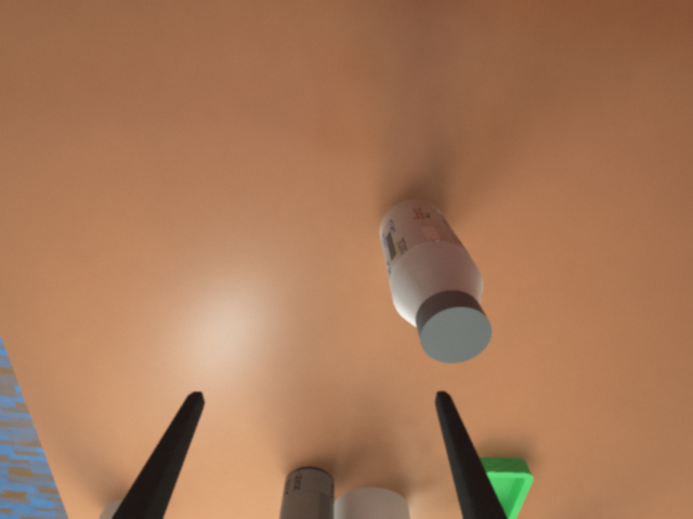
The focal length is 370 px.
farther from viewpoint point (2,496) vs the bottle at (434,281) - point (2,496)
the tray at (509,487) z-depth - 390 mm
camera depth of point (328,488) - 366 mm
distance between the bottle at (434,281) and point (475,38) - 144 mm
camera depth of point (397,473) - 385 mm
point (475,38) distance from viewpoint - 206 mm
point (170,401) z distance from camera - 337 mm
